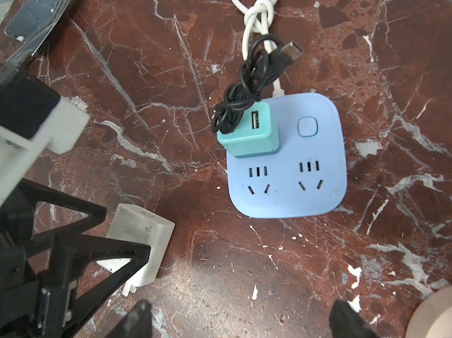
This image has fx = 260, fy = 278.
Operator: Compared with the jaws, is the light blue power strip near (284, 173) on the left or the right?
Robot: Right, that's it.
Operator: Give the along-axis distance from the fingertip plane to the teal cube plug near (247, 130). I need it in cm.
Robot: About 10.6 cm.
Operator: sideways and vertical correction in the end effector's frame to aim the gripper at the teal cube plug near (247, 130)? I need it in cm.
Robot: To line the gripper up with the teal cube plug near (247, 130) in its own frame, it should move 0.5 cm to the right and 3.0 cm up.
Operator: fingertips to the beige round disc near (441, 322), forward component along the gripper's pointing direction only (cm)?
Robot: Estimated 4.7 cm.
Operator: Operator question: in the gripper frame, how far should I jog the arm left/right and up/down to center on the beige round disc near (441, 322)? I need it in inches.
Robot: Move 5.3 in to the right and 2.9 in down.
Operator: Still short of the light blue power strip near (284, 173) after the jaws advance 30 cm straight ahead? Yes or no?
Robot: No.
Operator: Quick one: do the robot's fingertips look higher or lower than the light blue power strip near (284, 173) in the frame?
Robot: In the frame, the robot's fingertips appear lower than the light blue power strip near (284, 173).
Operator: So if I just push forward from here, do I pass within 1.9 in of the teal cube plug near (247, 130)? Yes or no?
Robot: Yes.
